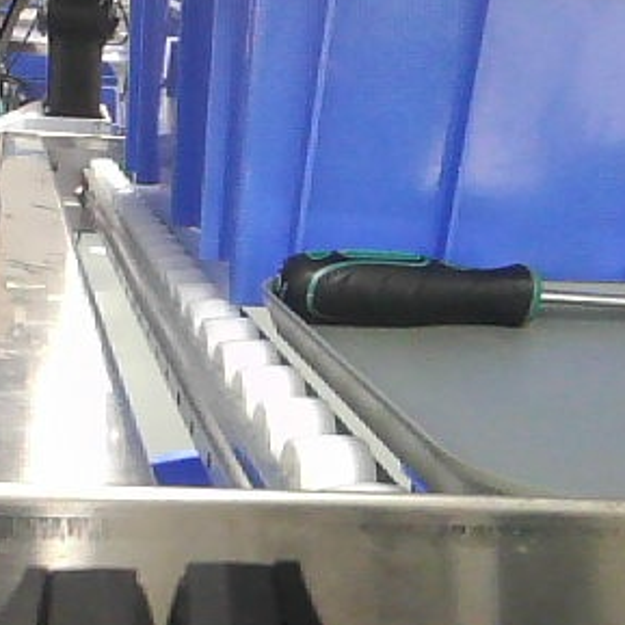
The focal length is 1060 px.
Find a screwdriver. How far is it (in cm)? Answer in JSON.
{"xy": [329, 286], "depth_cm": 41.3}
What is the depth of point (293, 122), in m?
0.432
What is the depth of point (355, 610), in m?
0.192
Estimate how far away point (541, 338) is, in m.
0.420
